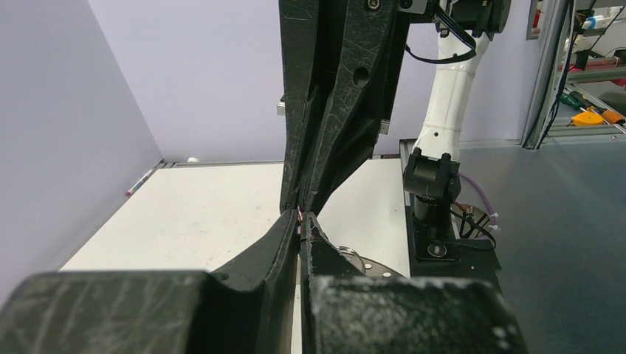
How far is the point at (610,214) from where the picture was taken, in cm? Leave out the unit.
55.0
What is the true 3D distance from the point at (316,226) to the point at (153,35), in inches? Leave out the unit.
35.2
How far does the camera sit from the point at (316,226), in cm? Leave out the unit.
11.8
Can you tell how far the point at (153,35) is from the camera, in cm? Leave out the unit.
81.3
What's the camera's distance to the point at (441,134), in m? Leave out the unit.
0.494
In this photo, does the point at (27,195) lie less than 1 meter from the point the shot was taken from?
yes
